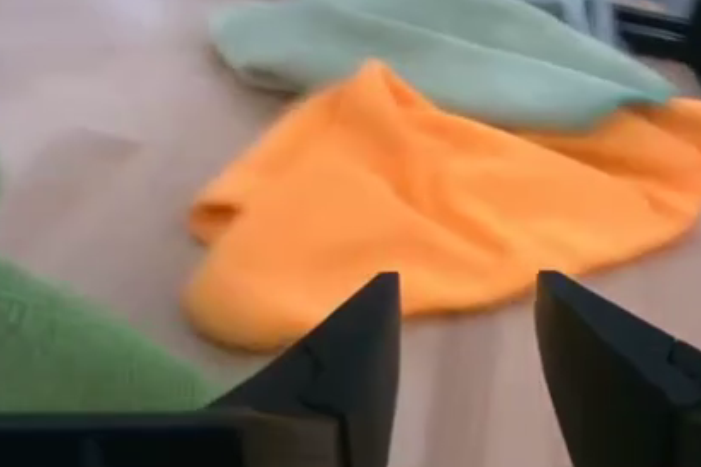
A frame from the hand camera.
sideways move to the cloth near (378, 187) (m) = left 0.032
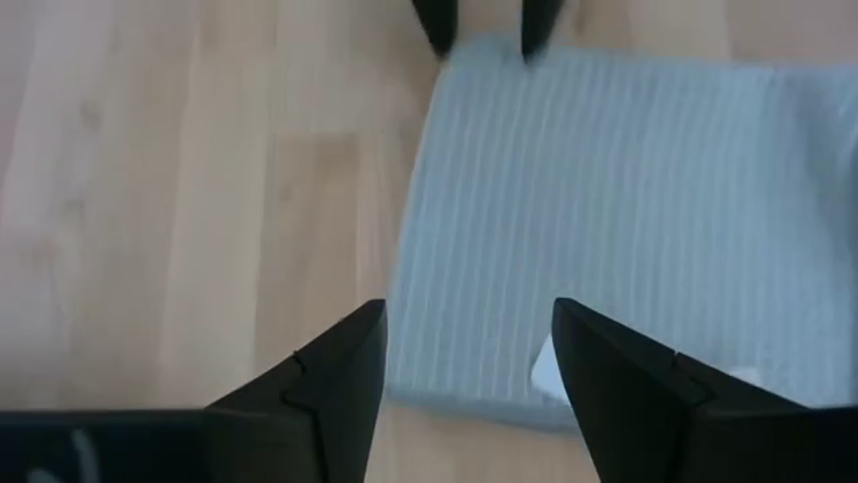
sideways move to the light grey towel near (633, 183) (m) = right 0.083
